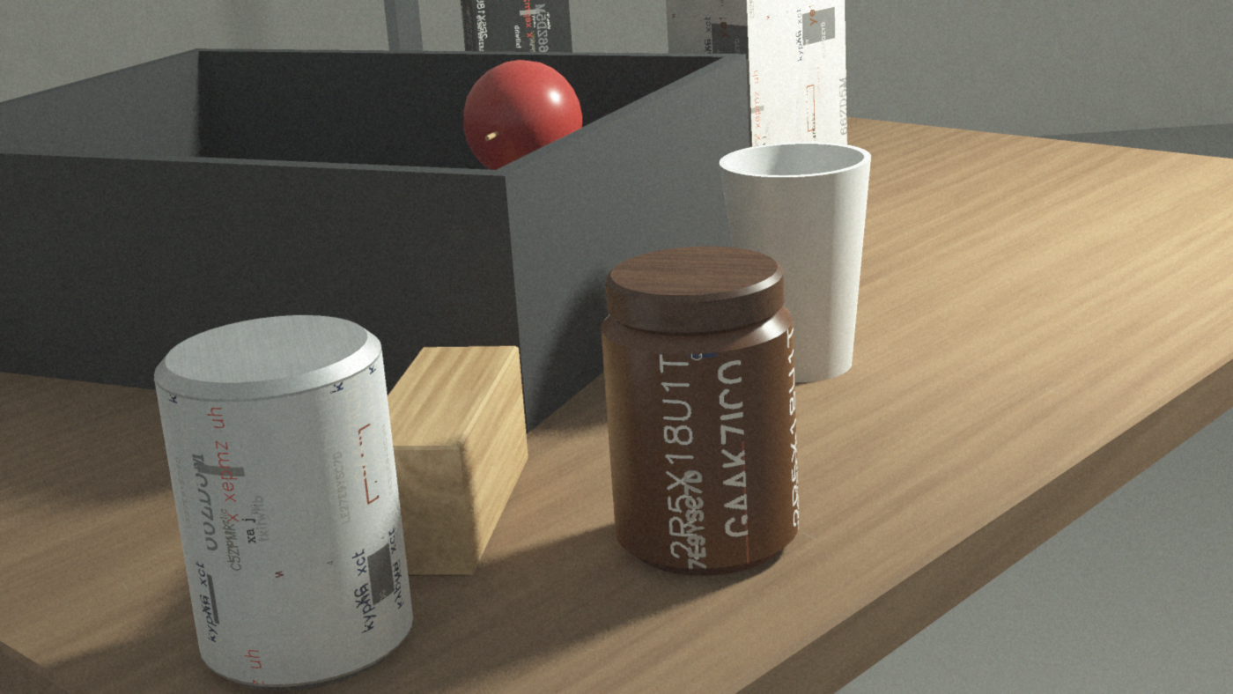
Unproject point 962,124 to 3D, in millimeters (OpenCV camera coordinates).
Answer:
(914, -588, 4375)

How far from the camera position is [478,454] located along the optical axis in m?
0.632

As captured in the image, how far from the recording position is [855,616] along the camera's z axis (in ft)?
1.907

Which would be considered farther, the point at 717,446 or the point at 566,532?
the point at 566,532

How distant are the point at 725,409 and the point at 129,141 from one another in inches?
24.32

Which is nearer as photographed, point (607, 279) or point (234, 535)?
point (234, 535)

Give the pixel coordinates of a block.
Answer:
(456, 453)

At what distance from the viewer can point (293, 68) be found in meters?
1.093

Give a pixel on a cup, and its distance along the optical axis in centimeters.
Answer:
(805, 238), 76.0 centimeters

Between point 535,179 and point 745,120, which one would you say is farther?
point 745,120

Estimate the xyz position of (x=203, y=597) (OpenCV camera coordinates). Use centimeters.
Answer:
(-13.6, 8.3, 54.7)

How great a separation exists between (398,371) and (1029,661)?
1303 millimetres

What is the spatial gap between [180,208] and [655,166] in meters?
0.241

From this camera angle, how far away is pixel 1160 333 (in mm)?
824

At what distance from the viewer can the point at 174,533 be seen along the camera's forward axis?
0.675m

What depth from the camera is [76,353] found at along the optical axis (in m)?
0.855

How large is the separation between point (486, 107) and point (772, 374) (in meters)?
0.326

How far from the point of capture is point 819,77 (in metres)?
1.037

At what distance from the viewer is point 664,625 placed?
57.7cm
